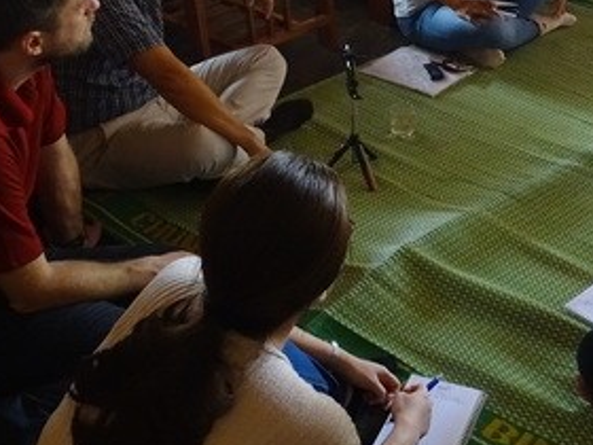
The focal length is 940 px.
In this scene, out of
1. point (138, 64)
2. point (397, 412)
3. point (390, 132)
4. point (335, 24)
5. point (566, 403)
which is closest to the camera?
point (397, 412)

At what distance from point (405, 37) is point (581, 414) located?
2.10 metres

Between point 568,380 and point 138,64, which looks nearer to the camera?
point 568,380

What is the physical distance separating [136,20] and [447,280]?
41.5 inches

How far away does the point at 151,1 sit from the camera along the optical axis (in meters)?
2.70

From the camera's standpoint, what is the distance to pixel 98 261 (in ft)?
7.13

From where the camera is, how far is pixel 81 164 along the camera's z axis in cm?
283

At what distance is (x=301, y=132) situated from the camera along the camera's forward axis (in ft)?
10.4

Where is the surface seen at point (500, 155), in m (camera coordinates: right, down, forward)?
(0.65, -0.21, 2.94)

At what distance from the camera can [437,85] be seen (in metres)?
3.34

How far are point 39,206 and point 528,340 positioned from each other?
4.28 ft

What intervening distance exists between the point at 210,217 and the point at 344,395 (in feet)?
2.65

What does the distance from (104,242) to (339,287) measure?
726 millimetres

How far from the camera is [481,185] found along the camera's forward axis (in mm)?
2801

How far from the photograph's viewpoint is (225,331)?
3.82 ft

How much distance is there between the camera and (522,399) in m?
2.06

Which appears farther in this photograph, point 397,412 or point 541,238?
point 541,238

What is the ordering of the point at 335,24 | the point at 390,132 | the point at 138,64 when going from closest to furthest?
the point at 138,64 → the point at 390,132 → the point at 335,24

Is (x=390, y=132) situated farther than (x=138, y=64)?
Yes

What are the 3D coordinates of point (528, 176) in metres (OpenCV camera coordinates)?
(0.71, -0.14, 2.82)

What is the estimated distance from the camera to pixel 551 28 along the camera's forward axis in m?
3.67

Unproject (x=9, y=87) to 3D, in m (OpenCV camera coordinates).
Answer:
(-0.54, -0.26, 1.89)

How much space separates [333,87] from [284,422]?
7.68ft
